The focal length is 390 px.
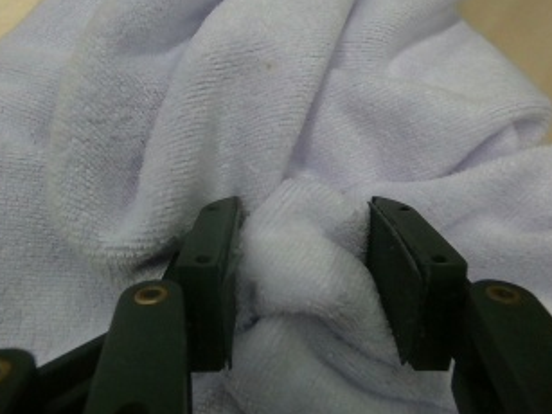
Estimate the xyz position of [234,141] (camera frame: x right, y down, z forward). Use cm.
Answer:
(-1.2, -1.8, 11.0)

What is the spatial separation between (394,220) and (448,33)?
12.5 cm

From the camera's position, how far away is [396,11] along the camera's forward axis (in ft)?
0.520

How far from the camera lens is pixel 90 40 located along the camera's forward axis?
105mm

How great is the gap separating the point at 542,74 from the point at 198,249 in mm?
205

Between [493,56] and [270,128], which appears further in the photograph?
[493,56]

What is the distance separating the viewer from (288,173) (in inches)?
4.86

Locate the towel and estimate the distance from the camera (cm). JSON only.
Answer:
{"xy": [301, 267], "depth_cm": 9.2}

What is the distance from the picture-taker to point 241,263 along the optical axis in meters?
0.094

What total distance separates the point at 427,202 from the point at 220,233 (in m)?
0.068

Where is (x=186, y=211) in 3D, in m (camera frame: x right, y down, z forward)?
(-0.023, 0.001, 0.099)

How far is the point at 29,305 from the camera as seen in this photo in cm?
9.5

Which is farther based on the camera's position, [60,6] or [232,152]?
[60,6]

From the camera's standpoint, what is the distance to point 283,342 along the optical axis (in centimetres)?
9.1

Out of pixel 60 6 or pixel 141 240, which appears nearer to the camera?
pixel 141 240

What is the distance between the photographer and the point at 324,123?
12.8 centimetres

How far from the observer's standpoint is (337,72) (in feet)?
0.451

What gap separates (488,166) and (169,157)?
0.317 feet
